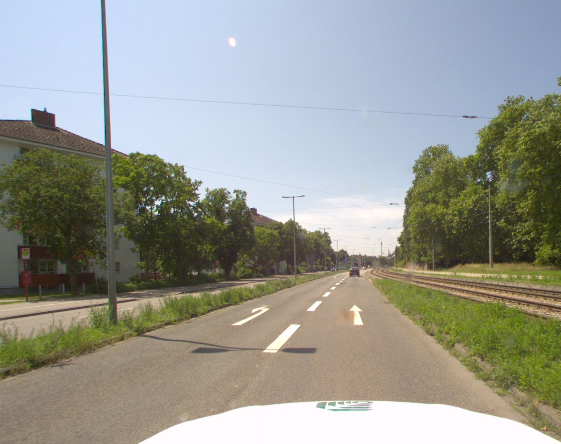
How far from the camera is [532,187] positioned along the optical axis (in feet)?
97.1

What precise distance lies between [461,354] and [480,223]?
5151cm

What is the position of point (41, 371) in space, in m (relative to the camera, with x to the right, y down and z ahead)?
(-3.62, 2.31, 5.82)

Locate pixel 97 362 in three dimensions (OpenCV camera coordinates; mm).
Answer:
(-3064, 2391, 6311)

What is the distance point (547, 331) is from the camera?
4.99 m

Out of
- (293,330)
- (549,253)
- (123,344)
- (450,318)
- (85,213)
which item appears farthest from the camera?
(549,253)

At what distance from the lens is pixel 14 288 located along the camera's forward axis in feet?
119

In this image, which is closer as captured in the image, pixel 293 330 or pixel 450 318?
pixel 450 318

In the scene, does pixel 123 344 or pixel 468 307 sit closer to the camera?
pixel 123 344

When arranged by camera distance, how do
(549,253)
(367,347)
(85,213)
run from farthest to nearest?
1. (549,253)
2. (85,213)
3. (367,347)

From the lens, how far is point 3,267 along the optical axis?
36.1 m

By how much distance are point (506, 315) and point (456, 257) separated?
64.1 metres

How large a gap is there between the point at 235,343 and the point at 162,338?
1.99m

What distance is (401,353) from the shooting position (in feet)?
18.7

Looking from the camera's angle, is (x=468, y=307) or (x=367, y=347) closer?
(x=367, y=347)

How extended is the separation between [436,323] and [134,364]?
6284mm

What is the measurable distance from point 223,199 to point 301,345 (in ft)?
157

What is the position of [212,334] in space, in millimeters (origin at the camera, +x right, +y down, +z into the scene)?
(-1557, 2631, 8368)

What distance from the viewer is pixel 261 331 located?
8.41 metres

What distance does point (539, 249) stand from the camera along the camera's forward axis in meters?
40.4

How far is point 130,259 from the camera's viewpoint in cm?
4275

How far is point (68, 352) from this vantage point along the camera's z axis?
21.7ft

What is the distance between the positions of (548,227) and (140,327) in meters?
43.9
